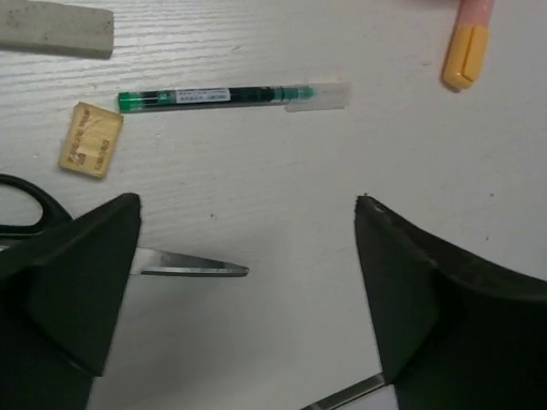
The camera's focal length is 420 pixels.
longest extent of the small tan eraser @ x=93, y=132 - 32 mm
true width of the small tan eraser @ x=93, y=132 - 22 mm
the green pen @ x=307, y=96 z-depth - 256 mm
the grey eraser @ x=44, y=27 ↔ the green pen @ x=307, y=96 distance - 146 mm
